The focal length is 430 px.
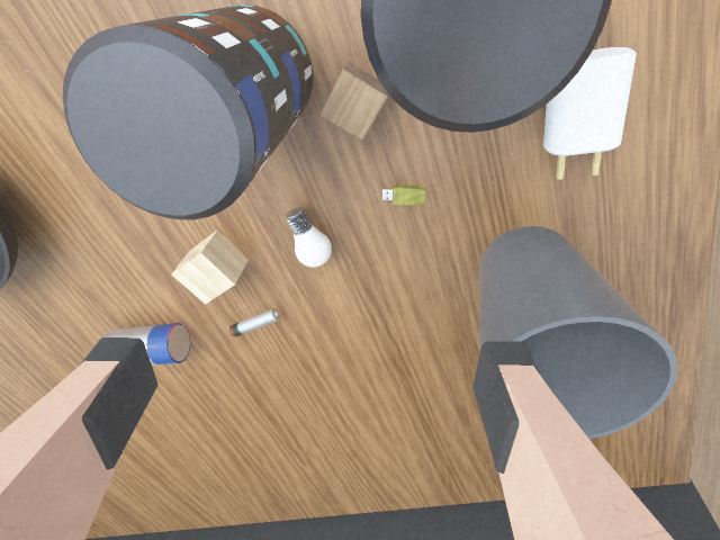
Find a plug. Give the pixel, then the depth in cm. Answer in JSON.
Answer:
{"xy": [405, 195], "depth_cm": 27.4}

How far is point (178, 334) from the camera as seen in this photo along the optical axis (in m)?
0.35

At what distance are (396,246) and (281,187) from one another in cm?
8.9

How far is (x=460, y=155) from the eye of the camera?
26.2 cm

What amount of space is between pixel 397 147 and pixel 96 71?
167 mm

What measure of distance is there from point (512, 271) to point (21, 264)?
0.37 meters

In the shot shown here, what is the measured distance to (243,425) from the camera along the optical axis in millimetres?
438

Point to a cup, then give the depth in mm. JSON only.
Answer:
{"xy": [576, 356], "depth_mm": 268}

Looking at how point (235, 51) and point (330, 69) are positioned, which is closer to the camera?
point (235, 51)

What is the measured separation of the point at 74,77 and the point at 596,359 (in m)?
0.28

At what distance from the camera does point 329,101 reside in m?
0.23

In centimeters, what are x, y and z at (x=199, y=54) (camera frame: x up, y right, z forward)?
(6.6, -4.9, 13.2)

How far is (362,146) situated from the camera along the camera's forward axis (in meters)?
0.26

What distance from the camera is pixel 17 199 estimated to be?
30.8 cm

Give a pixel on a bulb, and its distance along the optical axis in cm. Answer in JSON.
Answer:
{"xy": [308, 239], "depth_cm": 28.2}

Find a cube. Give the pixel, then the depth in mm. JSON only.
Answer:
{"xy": [354, 100], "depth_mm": 224}

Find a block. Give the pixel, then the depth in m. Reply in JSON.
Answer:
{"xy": [210, 267], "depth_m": 0.288}

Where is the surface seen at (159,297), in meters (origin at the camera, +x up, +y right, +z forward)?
(-0.022, -0.164, 0.349)

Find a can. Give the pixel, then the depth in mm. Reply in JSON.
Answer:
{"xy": [186, 105], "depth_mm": 138}

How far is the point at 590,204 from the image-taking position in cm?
27.2

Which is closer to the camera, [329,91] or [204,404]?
[329,91]

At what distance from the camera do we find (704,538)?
0.41m
